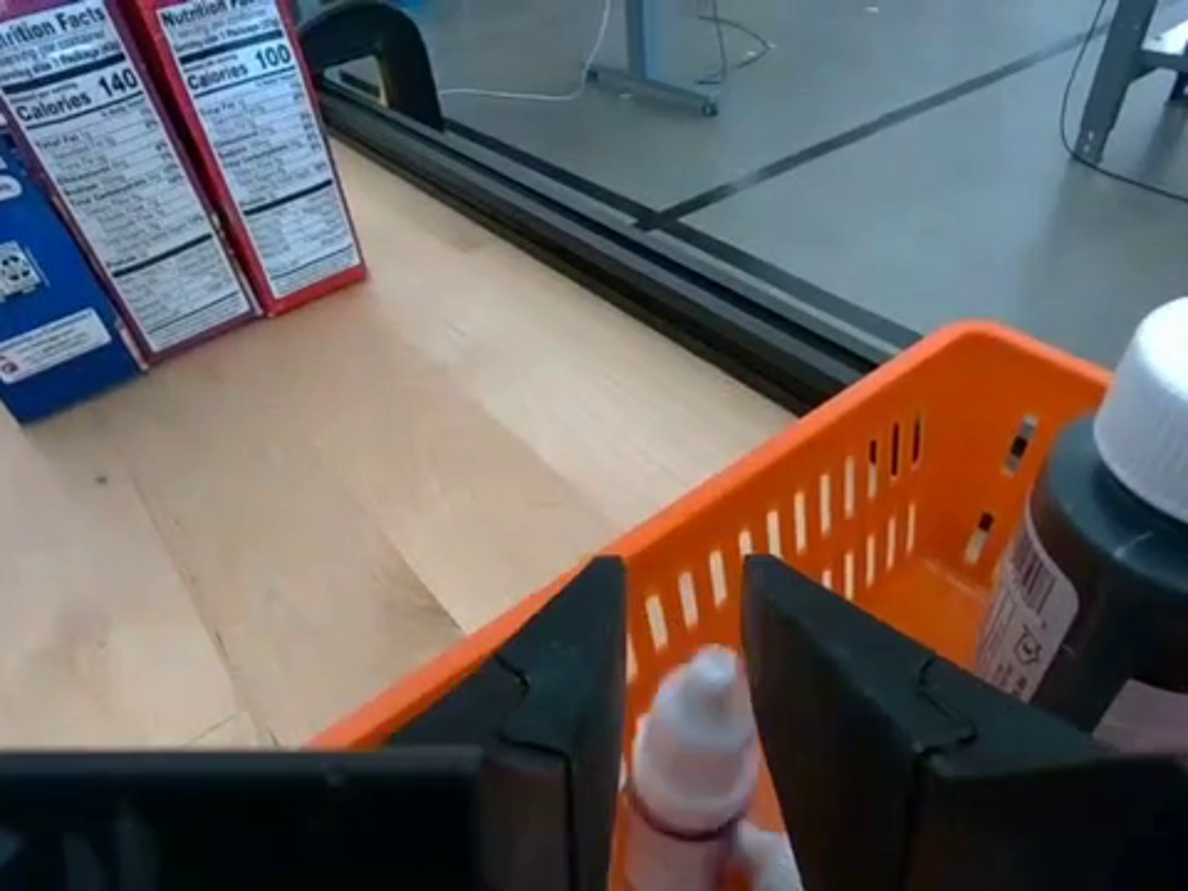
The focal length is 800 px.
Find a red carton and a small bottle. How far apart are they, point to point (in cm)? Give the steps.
Red carton: at (221, 40), depth ≈ 24.1 cm
Small bottle: at (694, 753), depth ≈ 10.2 cm
Difference across the image ≈ 20.7 cm
Depth difference = 24.1 - 10.2 = 13.9 cm
Straight-line distance = √(difference across the image² + depth difference²) = √(20.7² + 13.9²) = 24.9 cm
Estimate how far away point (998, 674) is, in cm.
11.6
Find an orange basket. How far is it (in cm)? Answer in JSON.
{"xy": [882, 493], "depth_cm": 16.1}
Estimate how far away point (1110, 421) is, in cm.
9.1
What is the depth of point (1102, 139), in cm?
220.7
